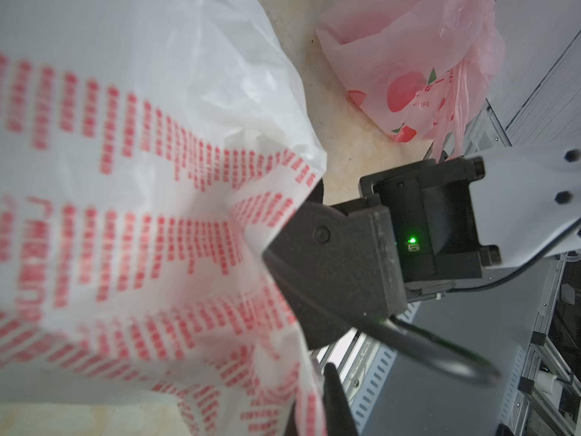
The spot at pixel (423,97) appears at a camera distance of 31.8 centimeters.
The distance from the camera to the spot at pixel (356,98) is 35.3 centimeters.
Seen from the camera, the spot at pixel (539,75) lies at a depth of 45.8 centimeters.
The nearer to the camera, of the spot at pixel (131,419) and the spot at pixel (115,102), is the spot at pixel (115,102).
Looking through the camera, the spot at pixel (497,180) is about 11.1 centimeters away.
